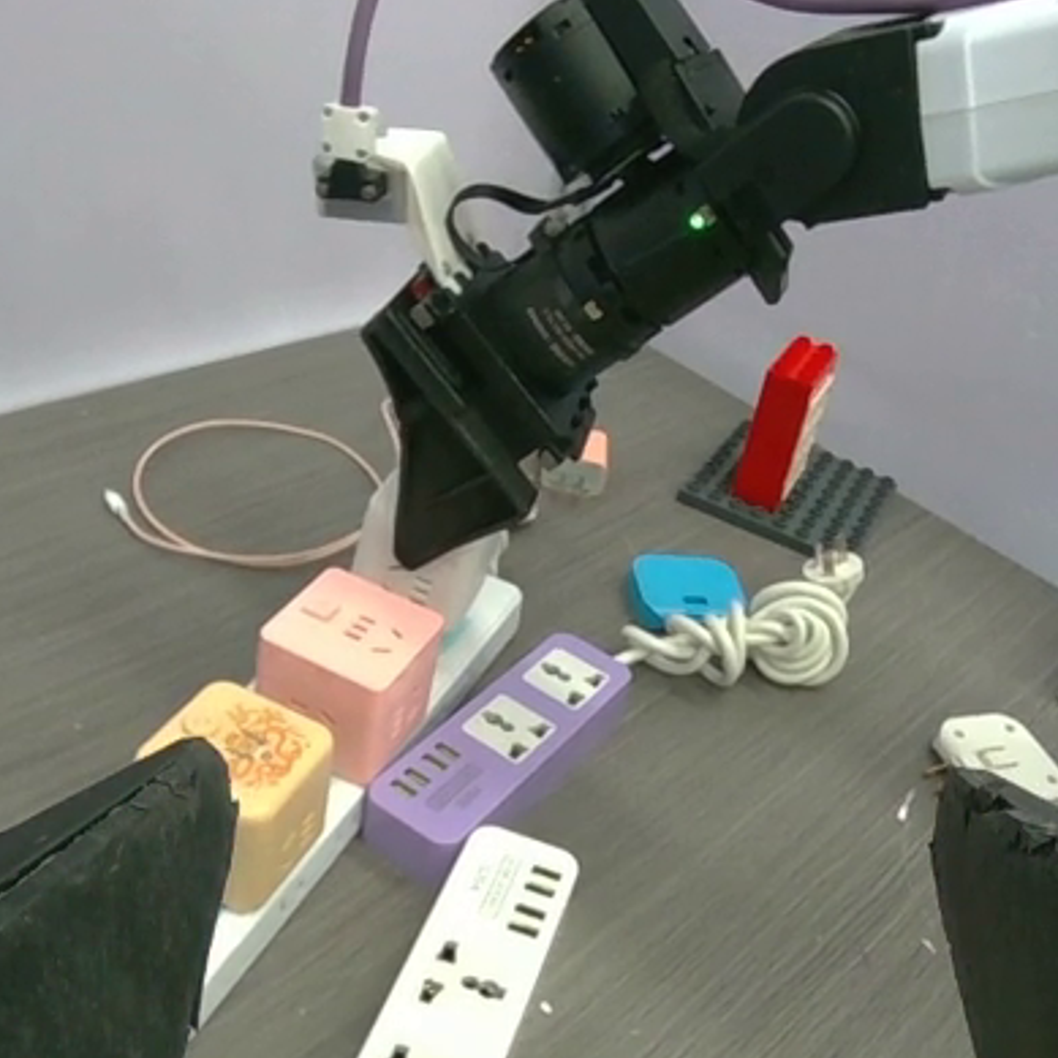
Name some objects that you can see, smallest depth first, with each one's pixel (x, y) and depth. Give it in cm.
- pink cube: [349, 654], 48.2 cm
- purple power strip: [515, 741], 54.7 cm
- white coiled cable: [795, 635], 65.5 cm
- teal block: [662, 586], 69.3 cm
- red plastic block: [779, 444], 76.7 cm

